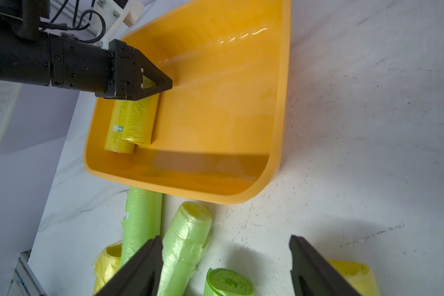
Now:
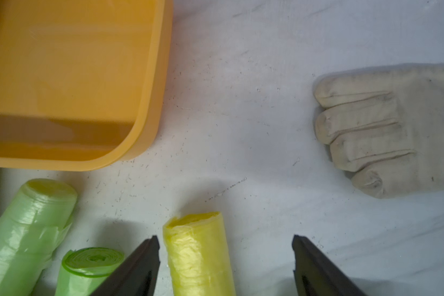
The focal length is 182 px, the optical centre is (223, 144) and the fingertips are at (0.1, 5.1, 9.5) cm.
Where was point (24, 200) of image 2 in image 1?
[182, 219]
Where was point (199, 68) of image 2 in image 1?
[319, 90]
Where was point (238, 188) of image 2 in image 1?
[391, 236]
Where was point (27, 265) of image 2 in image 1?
[182, 271]
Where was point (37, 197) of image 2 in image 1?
[189, 217]
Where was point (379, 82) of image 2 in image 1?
out of view
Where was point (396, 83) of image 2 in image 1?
out of view
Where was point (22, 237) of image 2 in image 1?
[181, 249]
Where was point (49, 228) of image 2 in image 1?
[196, 245]
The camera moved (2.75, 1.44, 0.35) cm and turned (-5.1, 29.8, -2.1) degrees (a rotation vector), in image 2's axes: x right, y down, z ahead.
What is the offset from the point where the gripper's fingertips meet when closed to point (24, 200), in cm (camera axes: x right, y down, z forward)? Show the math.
In image 1: (182, 219)
Lens distortion: small
With the camera's turn undone = (182, 219) rotated by (5.1, -29.8, 2.1) degrees = (57, 217)
Disparity in x = 57 − 24 = 33 px
Pixels from centre = 57 − 223 = -166 px
Depth = (focal length × move right − pixels from centre × move ahead) / disparity = (182 × 2.75 − (-166) × 0.35) / 33 = (500.5 − (-58.1)) / 33 = 558.6 / 33 = 16.9 cm
Right of the camera ≈ -18.6 cm
Down from the camera ≈ 4.9 cm
Offset = (right, down, depth) − fingertips = (-18.6, 4.9, 16.9) − (0.1, 5.1, 9.5) = (-18.7, -0.2, 7.4) cm
Between the fingers? no
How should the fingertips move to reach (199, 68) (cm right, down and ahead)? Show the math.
In image 1: (319, 90)
Lens distortion: small
With the camera's turn undone = (319, 90) rotated by (5.1, -29.8, 2.1) degrees = (220, 81)
Disparity in x = 220 − 199 = 21 px
Pixels from centre = 220 − 223 = -3 px
Depth = (focal length × move right − pixels from centre × move ahead) / disparity = (182 × 2.75 − (-3) × 0.35) / 21 = (500.5 − (-1.05)) / 21 = 501.55 / 21 = 23.9 cm
Right of the camera ≈ -3.2 cm
Down from the camera ≈ -9.4 cm
Offset = (right, down, depth) − fingertips = (-3.2, -9.4, 23.9) − (0.1, 5.1, 9.5) = (-3.3, -14.5, 14.4) cm
Between the fingers? no
